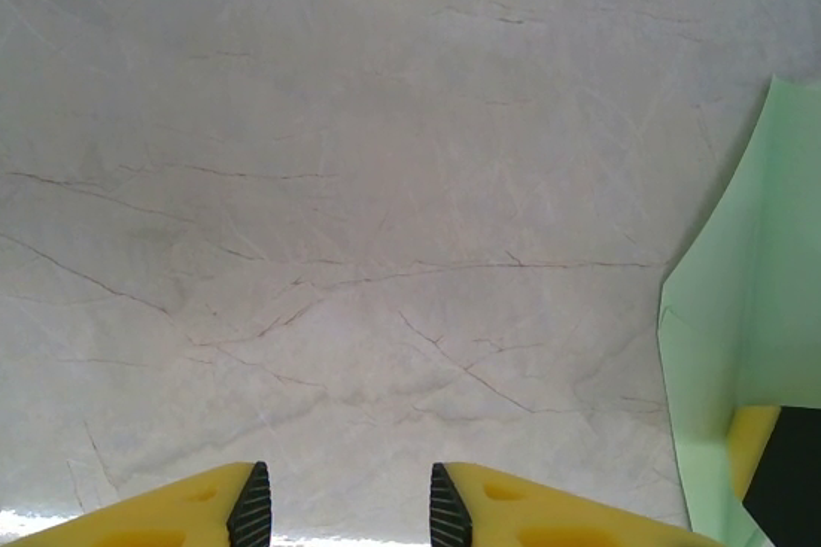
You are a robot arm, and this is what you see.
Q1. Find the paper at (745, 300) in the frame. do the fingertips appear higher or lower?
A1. lower

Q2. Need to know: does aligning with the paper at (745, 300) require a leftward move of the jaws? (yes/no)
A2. no

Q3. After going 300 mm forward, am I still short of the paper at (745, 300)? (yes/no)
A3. no

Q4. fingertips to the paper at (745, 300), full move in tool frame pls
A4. 154 mm to the right, 36 mm down and 128 mm forward

